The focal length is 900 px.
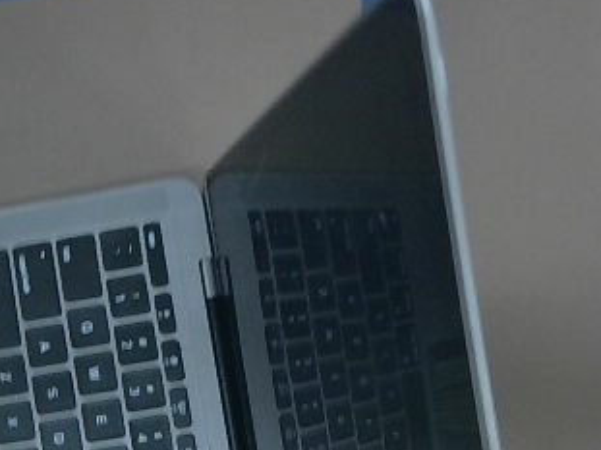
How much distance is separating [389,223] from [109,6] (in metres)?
0.225

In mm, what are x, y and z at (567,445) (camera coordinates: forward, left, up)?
(344, -105, -87)

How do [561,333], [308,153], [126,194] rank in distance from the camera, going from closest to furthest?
[308,153] → [561,333] → [126,194]

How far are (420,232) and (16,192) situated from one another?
0.802ft

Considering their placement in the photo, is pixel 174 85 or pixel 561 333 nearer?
pixel 561 333

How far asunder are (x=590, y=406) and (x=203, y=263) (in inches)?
6.47

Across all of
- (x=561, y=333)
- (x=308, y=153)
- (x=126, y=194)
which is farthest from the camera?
(x=126, y=194)

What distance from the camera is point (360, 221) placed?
22.3 cm

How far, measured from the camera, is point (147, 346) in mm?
366

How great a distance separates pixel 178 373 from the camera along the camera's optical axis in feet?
1.191

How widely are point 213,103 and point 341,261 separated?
152 millimetres

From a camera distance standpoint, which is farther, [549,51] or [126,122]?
[126,122]

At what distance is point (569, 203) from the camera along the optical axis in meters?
0.351

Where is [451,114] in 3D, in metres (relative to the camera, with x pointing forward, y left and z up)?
(0.361, -0.060, 0.044)

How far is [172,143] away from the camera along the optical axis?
0.378m

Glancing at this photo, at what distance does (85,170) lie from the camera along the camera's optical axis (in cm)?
38.3

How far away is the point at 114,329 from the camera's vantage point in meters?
0.368

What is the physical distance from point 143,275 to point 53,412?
6.8cm

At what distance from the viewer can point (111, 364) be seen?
0.367 meters

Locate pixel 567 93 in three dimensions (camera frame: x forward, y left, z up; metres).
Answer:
(0.355, -0.105, 0.052)

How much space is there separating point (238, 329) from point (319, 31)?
0.410 ft

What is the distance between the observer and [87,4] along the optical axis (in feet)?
1.272

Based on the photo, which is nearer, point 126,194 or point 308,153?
point 308,153
